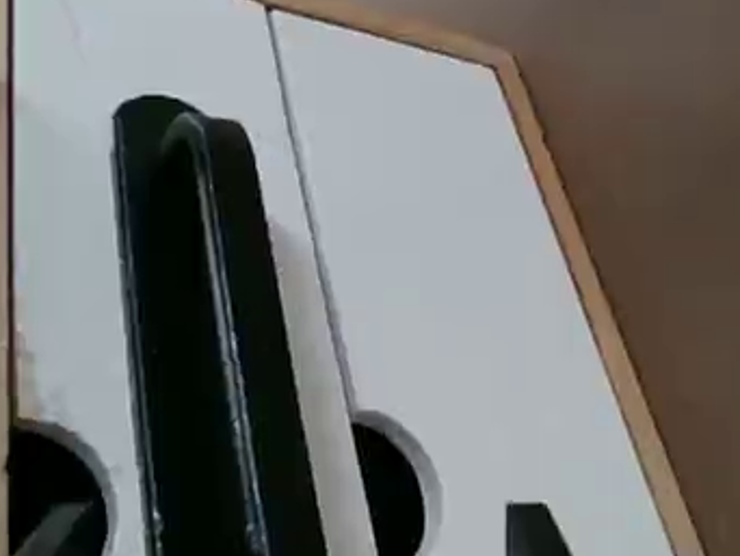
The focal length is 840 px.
* **the black handle at (197,351) in-plane fingertip correction (millimetres; count right and down as positive):** [-25, -23]
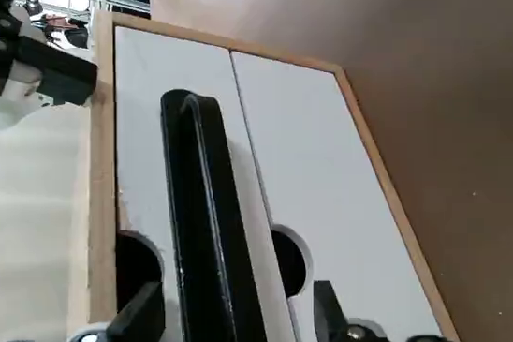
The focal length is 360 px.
* **the black handle at (204,247) in-plane fingertip correction (millimetres; positive means right and down):** [-17, -14]
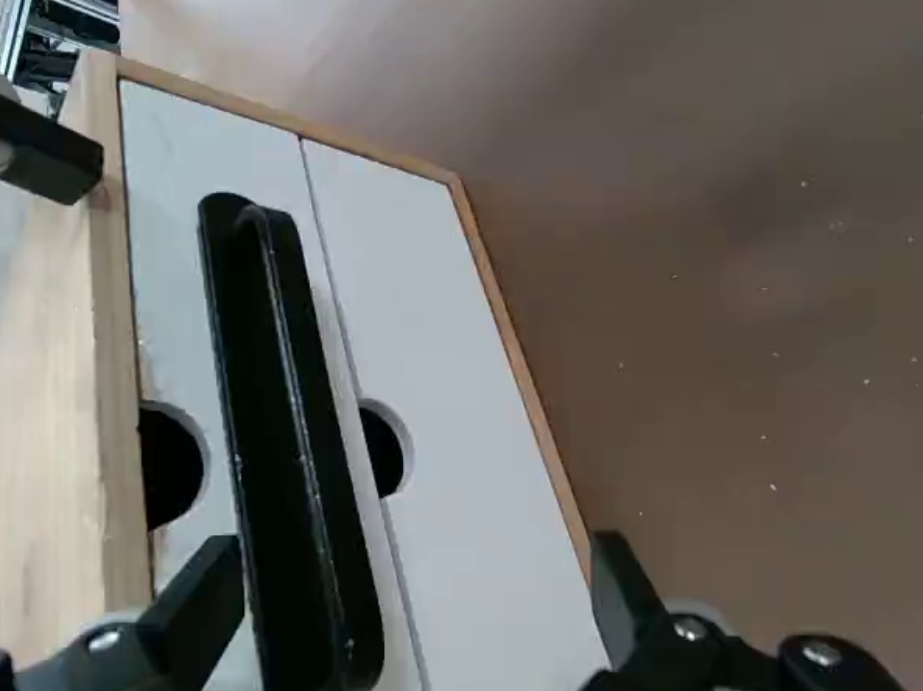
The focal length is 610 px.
* **the black handle at (282,464) in-plane fingertip correction (millimetres; positive means right and down):** [-47, -6]
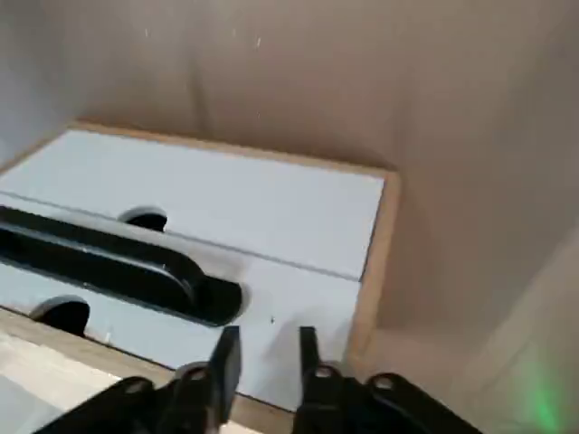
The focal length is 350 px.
* **the dark handle at (109,268) in-plane fingertip correction (millimetres; use signs: + is right and down):** [-102, -18]
